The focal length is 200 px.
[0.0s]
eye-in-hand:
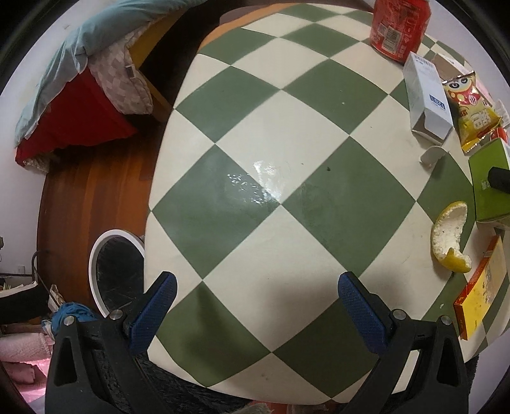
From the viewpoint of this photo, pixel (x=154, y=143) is 70 cm away.
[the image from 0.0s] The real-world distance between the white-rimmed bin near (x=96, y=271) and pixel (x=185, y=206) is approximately 45 cm.
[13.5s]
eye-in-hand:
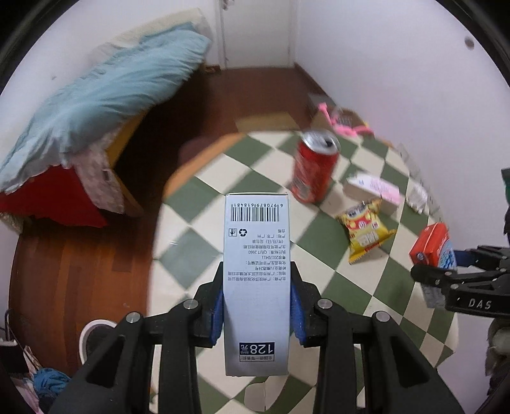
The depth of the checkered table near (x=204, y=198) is 34 cm.
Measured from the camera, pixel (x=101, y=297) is 61 cm away.
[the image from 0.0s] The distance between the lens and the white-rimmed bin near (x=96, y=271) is 36 cm.
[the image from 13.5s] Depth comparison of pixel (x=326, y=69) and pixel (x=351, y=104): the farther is pixel (x=326, y=69).
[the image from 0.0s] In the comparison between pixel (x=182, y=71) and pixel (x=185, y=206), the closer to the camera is pixel (x=185, y=206).
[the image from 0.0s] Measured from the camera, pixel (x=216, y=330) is 13 cm away.
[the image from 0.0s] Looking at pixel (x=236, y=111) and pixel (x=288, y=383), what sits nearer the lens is pixel (x=288, y=383).
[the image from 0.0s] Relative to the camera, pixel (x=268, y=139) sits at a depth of 14 cm.
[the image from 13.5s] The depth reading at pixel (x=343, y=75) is 98 cm.
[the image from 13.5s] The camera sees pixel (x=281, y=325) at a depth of 9 cm.
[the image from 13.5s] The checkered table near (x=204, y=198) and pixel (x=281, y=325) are 29 cm apart.
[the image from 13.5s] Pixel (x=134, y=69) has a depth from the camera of 61 cm.
